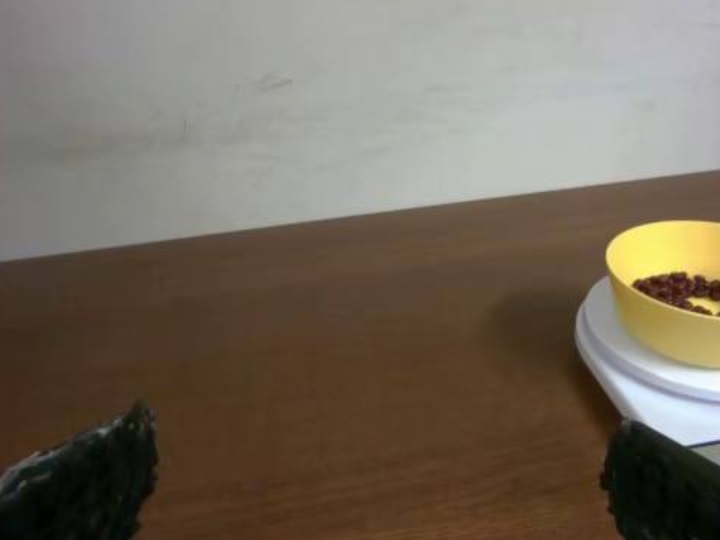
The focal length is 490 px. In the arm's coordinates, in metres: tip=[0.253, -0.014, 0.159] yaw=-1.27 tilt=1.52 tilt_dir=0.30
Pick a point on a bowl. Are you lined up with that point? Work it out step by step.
Bowl: pixel (719, 338)
Where the gripper would land, going straight down: below the image
Offset right in the image ≈ 0.171 m
Offset up in the image ≈ 0.146 m
Image right, in the arm's axes = (cos(yaw), sin(yaw)) = (cos(-1.27), sin(-1.27)) = (0.296, -0.955)
Image up, in the arm's axes = (-sin(yaw), cos(yaw)) = (0.955, 0.296)
Move = offset right × image right + offset up × image up = 0.171 × (0.296, -0.955) + 0.146 × (0.955, 0.296) = (0.190, -0.120) m
New position = tip + move = (0.253, -0.014) + (0.190, -0.120) = (0.443, -0.134) m
Length of the move = √(0.190² + (-0.120)²) = 0.225 m
Lined up (within 0.02 m)? 0.225 ≥ 0.02, so no
